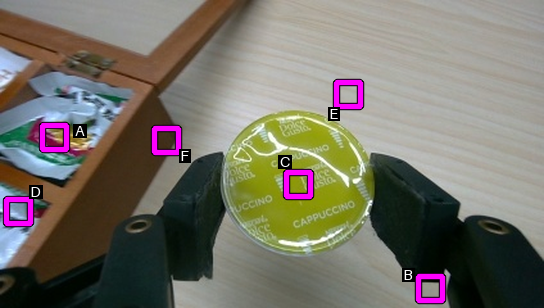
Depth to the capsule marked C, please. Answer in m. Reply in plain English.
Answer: That's 0.080 m.
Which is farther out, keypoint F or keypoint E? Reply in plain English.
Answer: It's keypoint E.
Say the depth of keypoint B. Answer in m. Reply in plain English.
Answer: I'd say 0.151 m.
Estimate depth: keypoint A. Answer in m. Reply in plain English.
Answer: Maybe 0.135 m.
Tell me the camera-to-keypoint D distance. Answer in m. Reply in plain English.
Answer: Around 0.120 m.
